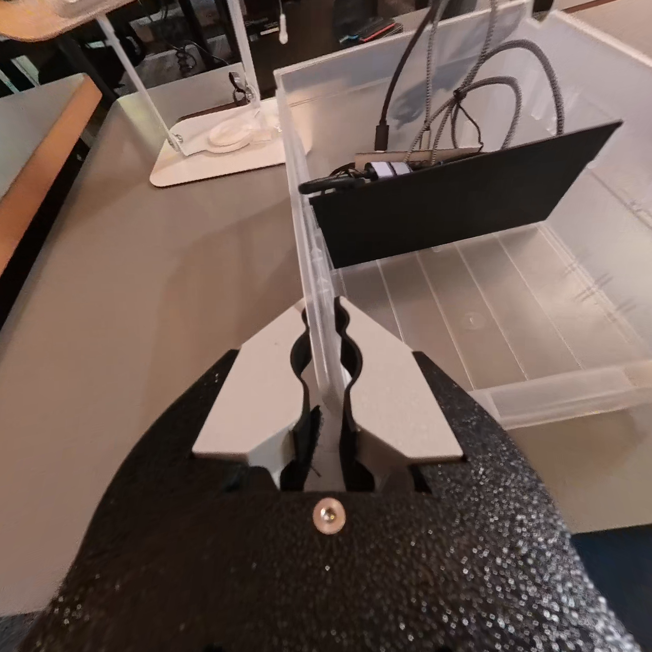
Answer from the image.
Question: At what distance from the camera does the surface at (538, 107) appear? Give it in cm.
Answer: 22.7 centimetres

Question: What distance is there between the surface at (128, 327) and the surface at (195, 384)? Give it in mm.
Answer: 233 millimetres

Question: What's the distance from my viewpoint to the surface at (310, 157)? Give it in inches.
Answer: 10.8 inches

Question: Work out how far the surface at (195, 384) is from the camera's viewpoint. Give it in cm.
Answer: 8.2 centimetres

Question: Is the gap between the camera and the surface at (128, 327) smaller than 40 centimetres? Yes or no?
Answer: Yes

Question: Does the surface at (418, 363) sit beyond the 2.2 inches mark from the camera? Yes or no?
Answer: Yes

